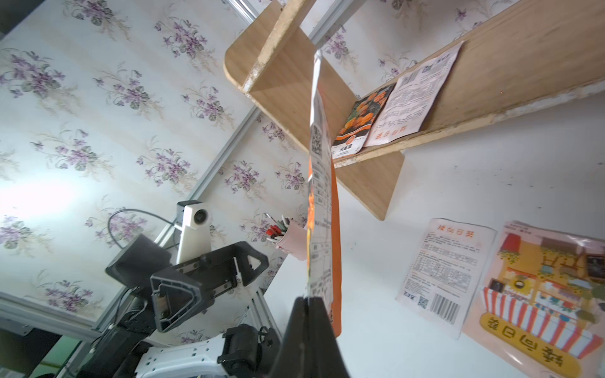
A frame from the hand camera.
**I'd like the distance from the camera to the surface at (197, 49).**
The camera is 692mm from the surface at (197, 49).

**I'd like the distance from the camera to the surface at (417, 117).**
The camera is 293mm from the surface at (417, 117).

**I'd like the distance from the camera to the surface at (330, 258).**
The camera is 119mm from the surface at (330, 258).

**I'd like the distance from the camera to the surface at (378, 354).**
The camera is 373mm from the surface at (378, 354).

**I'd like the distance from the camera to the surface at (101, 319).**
The camera is 615mm from the surface at (101, 319).

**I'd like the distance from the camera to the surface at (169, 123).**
The camera is 674mm from the surface at (169, 123).

